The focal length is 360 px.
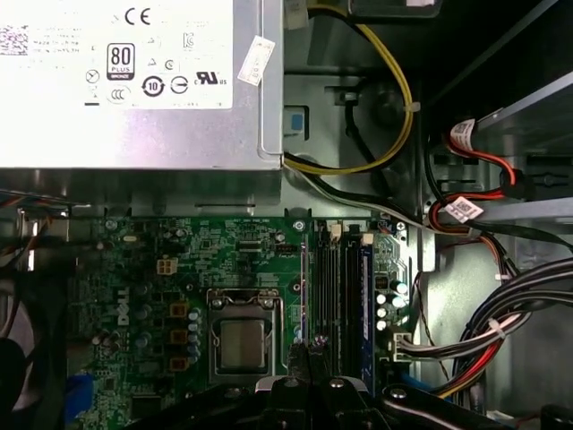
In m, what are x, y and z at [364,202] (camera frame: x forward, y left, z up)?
(0.252, -0.056, 0.013)

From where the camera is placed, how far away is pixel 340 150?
0.267m

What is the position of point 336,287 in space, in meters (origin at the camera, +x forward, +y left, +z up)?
(0.248, -0.036, -0.047)

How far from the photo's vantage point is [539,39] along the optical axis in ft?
0.500

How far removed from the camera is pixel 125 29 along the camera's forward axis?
11.2 cm

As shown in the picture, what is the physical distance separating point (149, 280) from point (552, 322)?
0.307m

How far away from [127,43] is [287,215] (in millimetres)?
168

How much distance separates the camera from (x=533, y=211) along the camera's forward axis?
14.6 cm

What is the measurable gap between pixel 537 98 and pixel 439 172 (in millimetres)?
111

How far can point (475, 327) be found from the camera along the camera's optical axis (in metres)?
0.210

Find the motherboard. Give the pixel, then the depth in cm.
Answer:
(135,269), 24.9 cm

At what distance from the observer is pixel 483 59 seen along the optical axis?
193 millimetres

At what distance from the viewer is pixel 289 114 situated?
26.7 centimetres

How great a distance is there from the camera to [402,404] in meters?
0.099

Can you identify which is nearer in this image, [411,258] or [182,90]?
[182,90]

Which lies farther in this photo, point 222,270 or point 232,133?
point 222,270

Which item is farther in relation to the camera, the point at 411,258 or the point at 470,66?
the point at 411,258

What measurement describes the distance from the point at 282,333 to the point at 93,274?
0.457 feet

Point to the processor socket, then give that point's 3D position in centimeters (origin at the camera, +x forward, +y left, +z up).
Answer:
(242, 344), at (24.3, 3.0, -8.5)
